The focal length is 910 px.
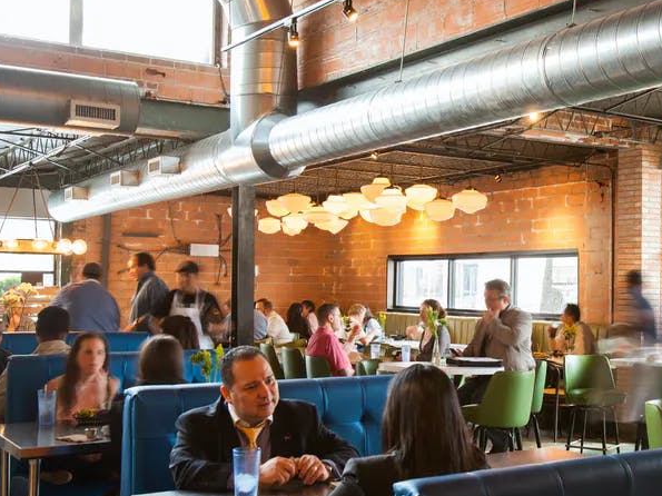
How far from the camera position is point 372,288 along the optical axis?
16016 mm

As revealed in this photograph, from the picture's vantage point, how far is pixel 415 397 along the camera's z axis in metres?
2.41

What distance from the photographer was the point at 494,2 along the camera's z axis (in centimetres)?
568

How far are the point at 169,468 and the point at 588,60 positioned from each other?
8.87 ft

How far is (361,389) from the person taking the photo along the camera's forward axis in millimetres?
4013

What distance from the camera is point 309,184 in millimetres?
15596

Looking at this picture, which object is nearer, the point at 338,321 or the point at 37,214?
the point at 338,321

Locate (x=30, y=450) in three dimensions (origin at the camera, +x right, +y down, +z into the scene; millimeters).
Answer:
(-1215, 826, 3792)

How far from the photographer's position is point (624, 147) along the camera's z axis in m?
10.4

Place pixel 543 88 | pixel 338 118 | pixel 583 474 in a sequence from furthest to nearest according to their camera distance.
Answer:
pixel 338 118, pixel 543 88, pixel 583 474

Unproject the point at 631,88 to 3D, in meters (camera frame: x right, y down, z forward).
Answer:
(1.47, -0.78, 4.35)

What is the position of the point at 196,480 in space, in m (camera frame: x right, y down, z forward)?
(-0.43, 0.75, 2.95)

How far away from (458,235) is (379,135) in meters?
8.14

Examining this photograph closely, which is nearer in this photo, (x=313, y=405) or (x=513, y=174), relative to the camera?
(x=313, y=405)

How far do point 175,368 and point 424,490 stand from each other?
2.65m

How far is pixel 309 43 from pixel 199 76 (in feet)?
6.88

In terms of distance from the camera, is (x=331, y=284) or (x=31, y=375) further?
(x=331, y=284)

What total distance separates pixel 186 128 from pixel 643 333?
455 centimetres

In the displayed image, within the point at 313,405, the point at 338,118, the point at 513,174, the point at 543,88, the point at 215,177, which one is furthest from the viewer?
the point at 513,174

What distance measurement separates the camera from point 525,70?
15.5 ft

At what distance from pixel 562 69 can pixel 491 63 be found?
1.90 ft

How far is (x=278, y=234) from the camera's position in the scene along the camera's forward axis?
16.6 meters

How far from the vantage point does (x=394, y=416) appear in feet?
8.05
